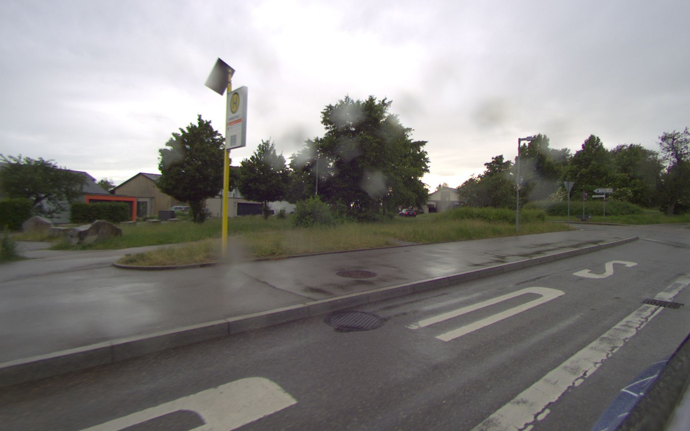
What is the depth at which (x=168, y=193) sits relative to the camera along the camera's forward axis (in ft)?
73.7

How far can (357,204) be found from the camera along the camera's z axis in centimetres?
2236

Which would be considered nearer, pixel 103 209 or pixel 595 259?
pixel 595 259

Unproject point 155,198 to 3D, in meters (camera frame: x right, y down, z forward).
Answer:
(-30.36, -2.55, 58.23)

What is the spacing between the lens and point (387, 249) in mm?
10751

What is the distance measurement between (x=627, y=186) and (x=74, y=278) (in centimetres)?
4941

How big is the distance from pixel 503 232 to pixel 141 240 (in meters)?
14.6

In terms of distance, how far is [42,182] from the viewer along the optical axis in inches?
1037

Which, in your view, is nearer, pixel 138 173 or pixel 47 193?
pixel 47 193

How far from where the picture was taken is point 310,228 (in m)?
14.0

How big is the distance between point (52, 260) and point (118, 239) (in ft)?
13.9

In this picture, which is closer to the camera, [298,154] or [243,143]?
[243,143]

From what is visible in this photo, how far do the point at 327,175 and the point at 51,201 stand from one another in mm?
24624

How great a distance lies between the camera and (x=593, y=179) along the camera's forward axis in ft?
141

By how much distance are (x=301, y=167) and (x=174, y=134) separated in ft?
27.3

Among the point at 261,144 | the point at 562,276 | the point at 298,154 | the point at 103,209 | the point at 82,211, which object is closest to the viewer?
the point at 562,276

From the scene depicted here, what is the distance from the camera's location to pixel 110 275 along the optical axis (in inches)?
247

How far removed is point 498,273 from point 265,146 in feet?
90.8

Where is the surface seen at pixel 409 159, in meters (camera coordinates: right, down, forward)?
(5.21, -4.33, 29.59)

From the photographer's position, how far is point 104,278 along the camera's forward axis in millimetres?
6033

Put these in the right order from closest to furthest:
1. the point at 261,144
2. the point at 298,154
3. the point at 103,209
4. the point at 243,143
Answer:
1. the point at 243,143
2. the point at 298,154
3. the point at 103,209
4. the point at 261,144

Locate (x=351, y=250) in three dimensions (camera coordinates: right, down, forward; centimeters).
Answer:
(19, 93, 1001)

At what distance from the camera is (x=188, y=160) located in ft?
71.4
